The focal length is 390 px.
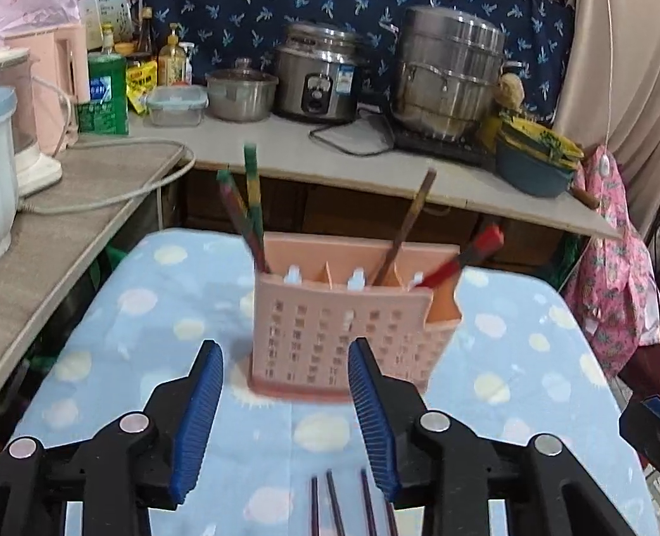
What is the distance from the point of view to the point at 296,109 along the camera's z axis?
3.105 feet

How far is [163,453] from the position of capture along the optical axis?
0.228ft

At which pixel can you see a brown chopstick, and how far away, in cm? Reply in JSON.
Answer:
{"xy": [406, 227], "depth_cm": 33.4}

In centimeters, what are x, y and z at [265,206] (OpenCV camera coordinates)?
(-14.7, -14.1, 88.1)

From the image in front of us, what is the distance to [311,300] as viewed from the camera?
0.954 feet

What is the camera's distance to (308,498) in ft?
0.932

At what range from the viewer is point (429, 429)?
7.8cm

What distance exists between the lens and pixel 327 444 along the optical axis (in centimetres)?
32.9

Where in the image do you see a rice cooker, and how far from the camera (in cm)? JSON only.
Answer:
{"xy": [320, 73], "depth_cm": 88.3}

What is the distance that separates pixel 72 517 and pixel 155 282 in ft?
1.012

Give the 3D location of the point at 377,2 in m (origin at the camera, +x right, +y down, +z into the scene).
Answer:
(0.169, -0.805, 0.990)

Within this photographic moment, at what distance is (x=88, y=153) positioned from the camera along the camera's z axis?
593mm

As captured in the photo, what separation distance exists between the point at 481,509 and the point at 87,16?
1.233m

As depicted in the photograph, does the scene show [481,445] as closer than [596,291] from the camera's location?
Yes

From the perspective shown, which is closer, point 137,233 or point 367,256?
point 367,256

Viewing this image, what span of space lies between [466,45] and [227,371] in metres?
0.833

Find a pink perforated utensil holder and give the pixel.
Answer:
(342,336)

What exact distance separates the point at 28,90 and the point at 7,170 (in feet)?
0.822

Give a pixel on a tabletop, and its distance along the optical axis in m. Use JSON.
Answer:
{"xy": [523, 374], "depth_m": 0.431}

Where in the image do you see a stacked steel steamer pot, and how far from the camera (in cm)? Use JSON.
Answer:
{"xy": [451, 73], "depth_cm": 79.2}

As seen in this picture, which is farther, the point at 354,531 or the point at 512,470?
the point at 354,531

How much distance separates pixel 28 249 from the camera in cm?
36.3
